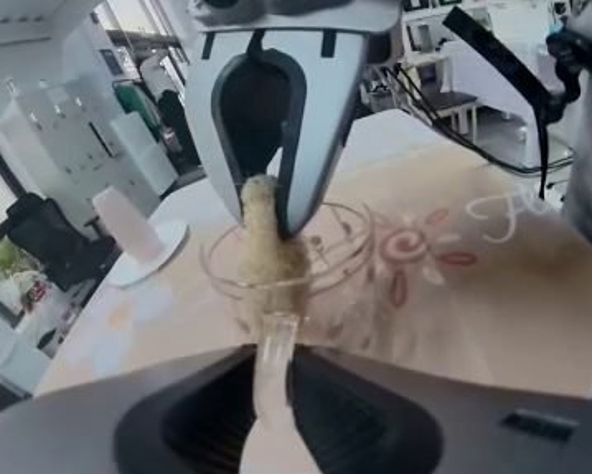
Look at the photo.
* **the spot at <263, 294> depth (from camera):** 0.12 meters
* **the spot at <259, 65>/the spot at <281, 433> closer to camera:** the spot at <259, 65>
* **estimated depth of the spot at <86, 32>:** 1.96 meters
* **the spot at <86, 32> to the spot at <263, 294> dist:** 4.21 meters
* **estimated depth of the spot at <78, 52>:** 1.88 meters
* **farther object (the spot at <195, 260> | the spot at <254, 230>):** the spot at <195, 260>
